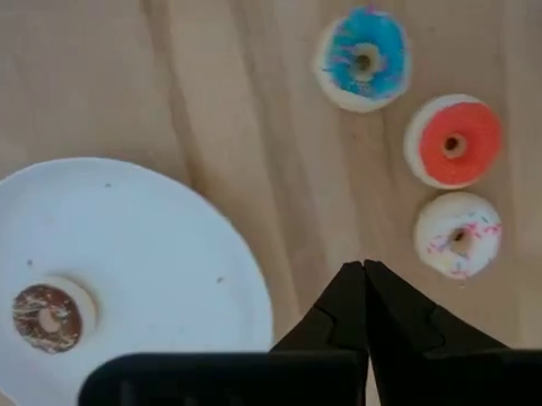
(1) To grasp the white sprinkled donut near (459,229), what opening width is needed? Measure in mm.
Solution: Approximately 46mm
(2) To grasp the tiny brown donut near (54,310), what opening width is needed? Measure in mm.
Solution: Approximately 46mm
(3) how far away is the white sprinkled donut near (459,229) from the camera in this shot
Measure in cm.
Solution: Approximately 20.8cm
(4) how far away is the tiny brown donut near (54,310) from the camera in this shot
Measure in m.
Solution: Approximately 0.220m
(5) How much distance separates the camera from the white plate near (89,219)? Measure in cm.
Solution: Approximately 22.3cm
